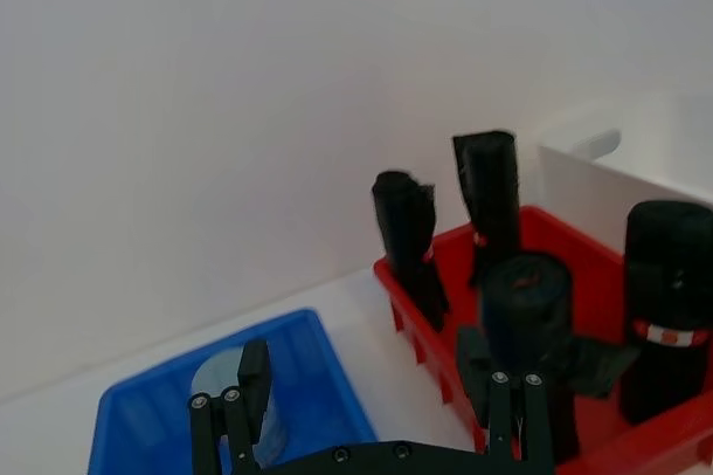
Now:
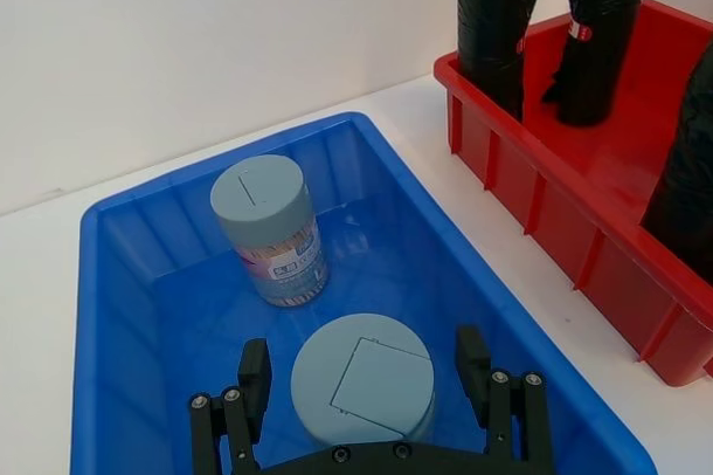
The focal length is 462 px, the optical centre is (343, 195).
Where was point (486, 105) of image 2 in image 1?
[404, 303]
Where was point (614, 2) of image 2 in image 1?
[496, 221]
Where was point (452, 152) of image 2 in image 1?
[397, 330]
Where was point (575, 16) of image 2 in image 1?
[474, 228]
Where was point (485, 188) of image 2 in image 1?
[418, 362]
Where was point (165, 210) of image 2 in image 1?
[163, 390]
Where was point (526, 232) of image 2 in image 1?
[444, 401]
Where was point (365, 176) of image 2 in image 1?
[319, 357]
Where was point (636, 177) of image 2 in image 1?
hidden
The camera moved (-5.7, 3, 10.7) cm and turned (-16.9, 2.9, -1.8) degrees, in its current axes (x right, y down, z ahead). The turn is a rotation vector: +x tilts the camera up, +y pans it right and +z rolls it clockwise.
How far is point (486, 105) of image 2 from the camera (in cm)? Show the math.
Same point in image 1: (404, 303)
Lens distortion: small
Corrected for the turn = (404, 303) rotated by (16.9, -2.9, 1.8) degrees = (378, 166)
Shift in x = 378 - 486 = -108 px
Pixels from centre = 378 - 343 = 35 px
Depth = (focal length × move right - pixels from centre × move ahead) / shift = (462 × (-5.7) - 35 × 10.7) / (-108) = (-2633.4 - 374.5) / (-108) = -3007.9 / (-108) = 27.9 cm
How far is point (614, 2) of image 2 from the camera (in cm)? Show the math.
Same point in image 1: (496, 221)
Lens distortion: small
Corrected for the turn = (496, 221) rotated by (16.9, -2.9, 1.8) degrees = (475, 88)
Shift in x = 475 - 614 = -139 px
Pixels from centre = 475 - 343 = 132 px
Depth = (focal length × move right - pixels from centre × move ahead) / shift = (462 × (-5.7) - 132 × 10.7) / (-139) = (-2633.4 - 1412.4) / (-139) = -4045.8 / (-139) = 29.1 cm
